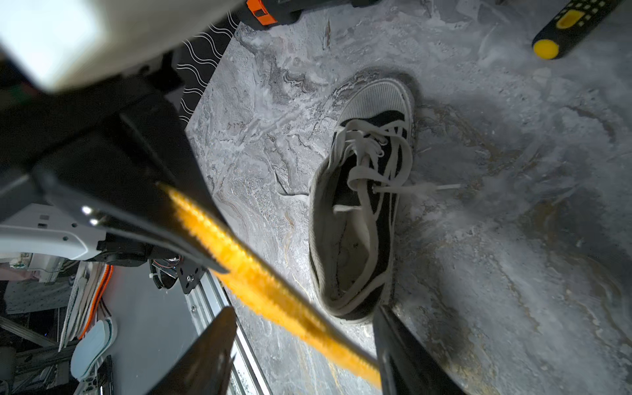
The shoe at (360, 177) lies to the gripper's right.
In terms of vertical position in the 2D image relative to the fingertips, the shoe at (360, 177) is further up.
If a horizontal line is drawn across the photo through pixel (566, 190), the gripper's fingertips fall below it.
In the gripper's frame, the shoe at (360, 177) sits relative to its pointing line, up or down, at 1.9 cm up.
